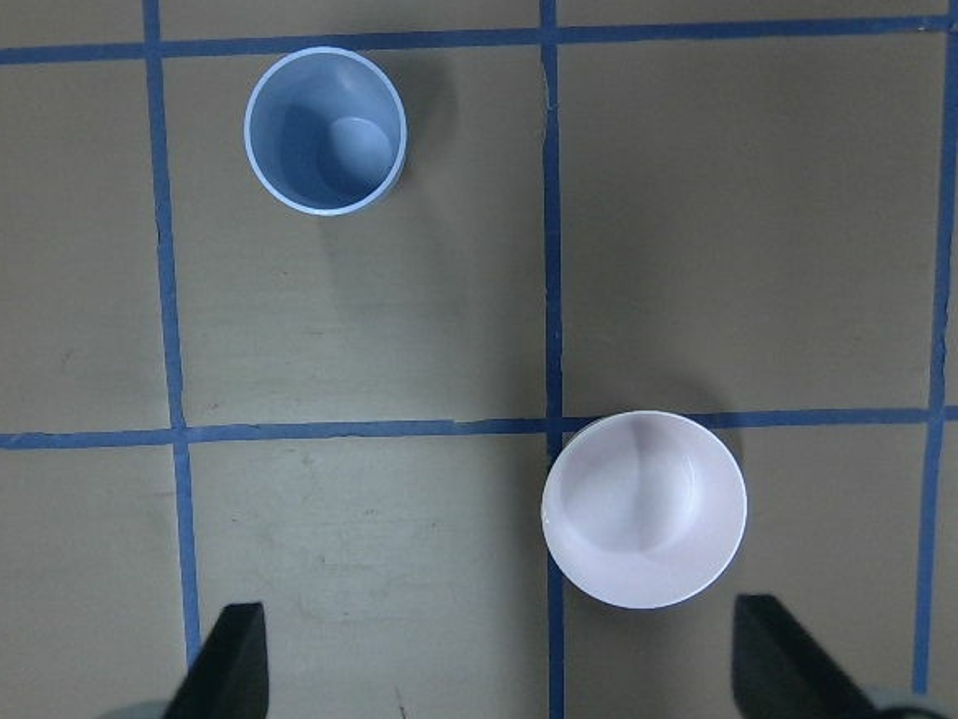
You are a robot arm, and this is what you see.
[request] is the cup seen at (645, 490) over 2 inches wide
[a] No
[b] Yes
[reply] [b]
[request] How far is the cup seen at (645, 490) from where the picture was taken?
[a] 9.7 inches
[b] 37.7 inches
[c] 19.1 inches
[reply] [c]
